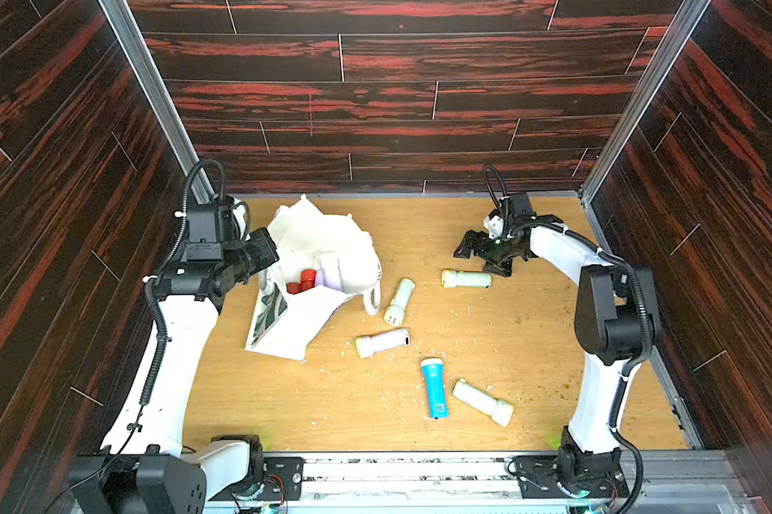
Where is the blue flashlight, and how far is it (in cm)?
(433, 375), 84.6 cm
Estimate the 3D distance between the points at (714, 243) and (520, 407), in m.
0.504
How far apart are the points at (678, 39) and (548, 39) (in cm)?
28.1
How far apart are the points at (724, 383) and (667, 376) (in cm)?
16.0
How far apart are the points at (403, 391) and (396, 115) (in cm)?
66.2
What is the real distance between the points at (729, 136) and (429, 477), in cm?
85.8
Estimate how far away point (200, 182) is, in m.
1.184
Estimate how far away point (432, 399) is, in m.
0.830
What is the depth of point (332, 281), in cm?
92.5
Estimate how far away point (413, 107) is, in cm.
99.5
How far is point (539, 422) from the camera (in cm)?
81.9
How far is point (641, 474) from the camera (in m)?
0.685
